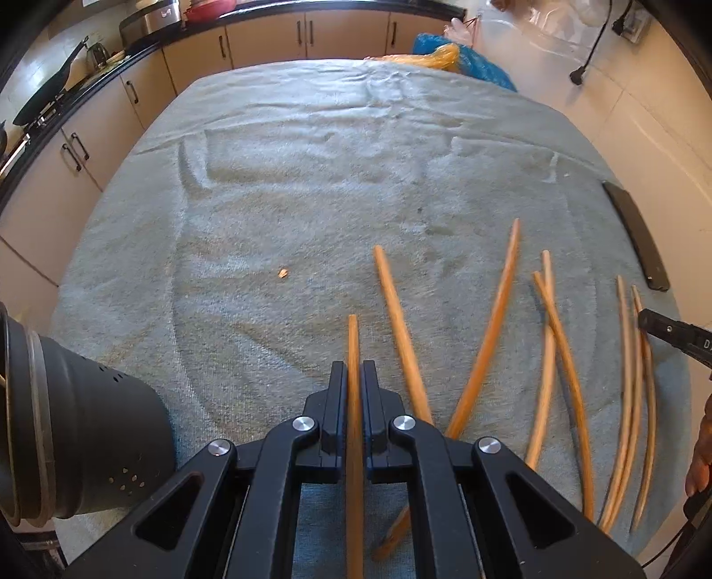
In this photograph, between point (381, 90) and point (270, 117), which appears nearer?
point (270, 117)

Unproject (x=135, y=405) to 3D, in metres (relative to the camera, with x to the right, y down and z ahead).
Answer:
(-0.098, 0.048, 0.086)

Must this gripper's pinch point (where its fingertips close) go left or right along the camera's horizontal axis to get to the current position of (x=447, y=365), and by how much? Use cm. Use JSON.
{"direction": "right", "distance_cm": 4.8}

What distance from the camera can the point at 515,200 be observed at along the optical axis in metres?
0.188

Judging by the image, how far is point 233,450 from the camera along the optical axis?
6.7 cm

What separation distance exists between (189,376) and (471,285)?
0.167 m

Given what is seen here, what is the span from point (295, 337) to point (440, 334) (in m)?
0.075

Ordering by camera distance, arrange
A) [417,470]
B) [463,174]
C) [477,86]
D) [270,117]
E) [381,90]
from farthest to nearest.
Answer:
[477,86] > [381,90] > [270,117] > [463,174] > [417,470]

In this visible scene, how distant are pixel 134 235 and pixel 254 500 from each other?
0.204 metres

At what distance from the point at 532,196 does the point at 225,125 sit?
30.2 cm

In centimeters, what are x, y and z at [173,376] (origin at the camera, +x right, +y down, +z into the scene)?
(-9.7, 4.2, 12.0)

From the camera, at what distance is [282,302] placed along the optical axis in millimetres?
141

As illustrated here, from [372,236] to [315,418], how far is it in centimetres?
11.2

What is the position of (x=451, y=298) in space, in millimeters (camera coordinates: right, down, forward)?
(55, 0, 148)

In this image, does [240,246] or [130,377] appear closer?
[130,377]

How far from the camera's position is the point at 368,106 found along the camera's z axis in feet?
0.764

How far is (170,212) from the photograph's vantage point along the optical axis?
0.165 metres

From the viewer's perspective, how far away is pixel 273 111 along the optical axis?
0.224 meters

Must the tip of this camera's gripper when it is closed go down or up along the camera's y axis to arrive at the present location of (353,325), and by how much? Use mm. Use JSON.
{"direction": "up", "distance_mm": 21}

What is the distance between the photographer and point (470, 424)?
120 millimetres

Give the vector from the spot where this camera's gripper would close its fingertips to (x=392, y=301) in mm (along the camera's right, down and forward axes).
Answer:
(20, -33, 10)

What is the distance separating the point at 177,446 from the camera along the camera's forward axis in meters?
0.105

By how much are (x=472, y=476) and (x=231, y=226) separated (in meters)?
0.181

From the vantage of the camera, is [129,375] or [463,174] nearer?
[129,375]

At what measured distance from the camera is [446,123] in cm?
22.9

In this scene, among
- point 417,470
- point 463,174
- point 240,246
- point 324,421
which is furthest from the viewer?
point 463,174

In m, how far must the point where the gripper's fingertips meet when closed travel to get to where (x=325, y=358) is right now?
0.014
